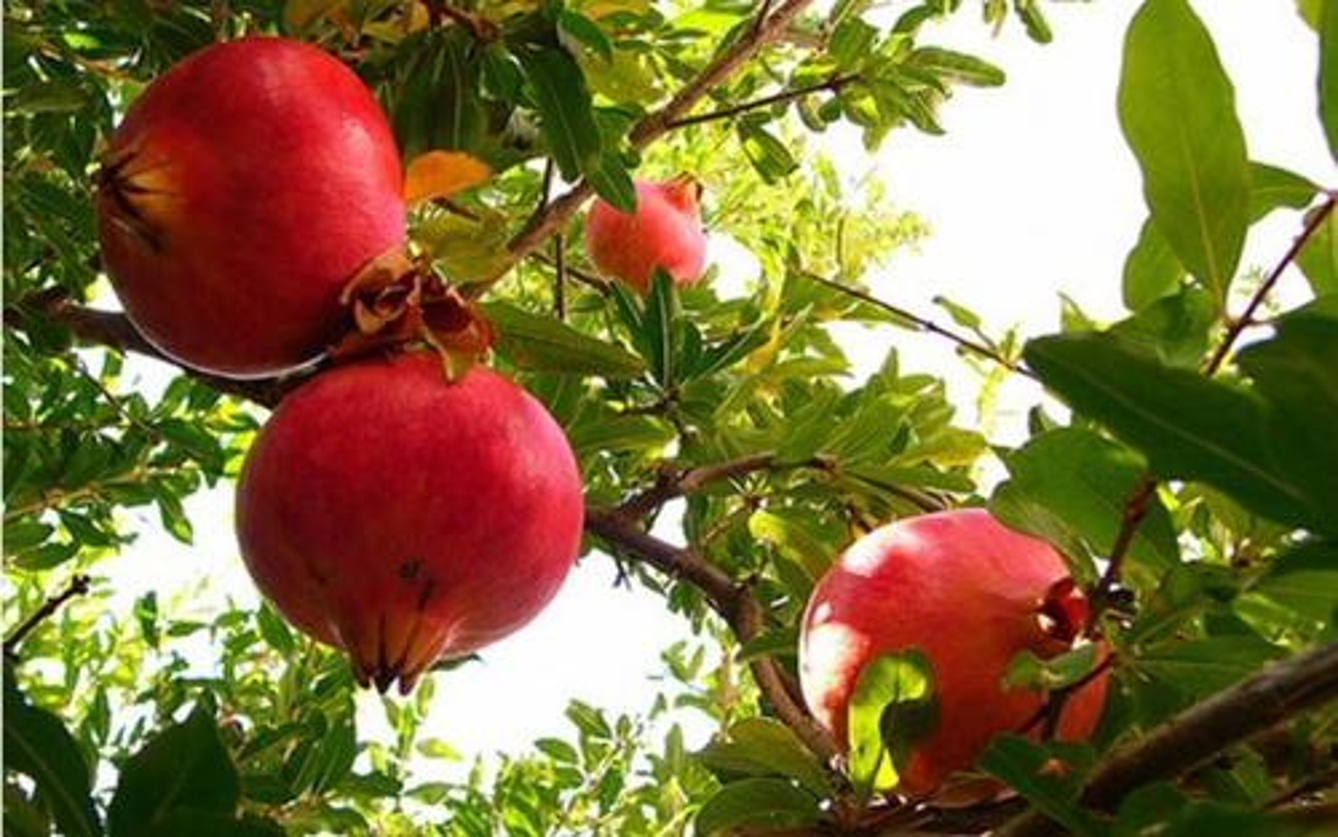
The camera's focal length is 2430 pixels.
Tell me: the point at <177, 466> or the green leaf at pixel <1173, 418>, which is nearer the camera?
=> The green leaf at pixel <1173, 418>.
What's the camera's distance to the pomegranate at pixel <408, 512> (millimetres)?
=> 595 millimetres.
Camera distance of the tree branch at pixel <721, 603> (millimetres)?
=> 898 millimetres.
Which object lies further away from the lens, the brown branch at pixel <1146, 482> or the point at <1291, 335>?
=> The brown branch at pixel <1146, 482>.
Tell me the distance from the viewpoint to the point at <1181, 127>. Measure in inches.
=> 22.1 inches.
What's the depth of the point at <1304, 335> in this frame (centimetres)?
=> 45.2 centimetres.
